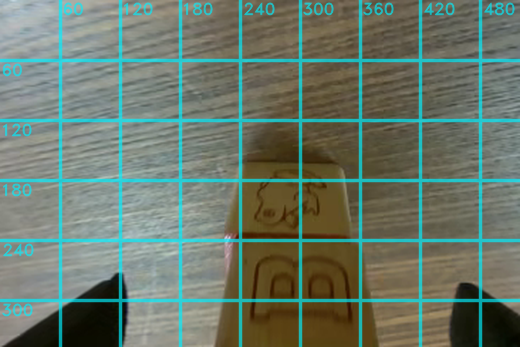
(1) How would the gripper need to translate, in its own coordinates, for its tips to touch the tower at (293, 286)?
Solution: I'd say 1 mm right, 4 mm up and 1 mm forward.
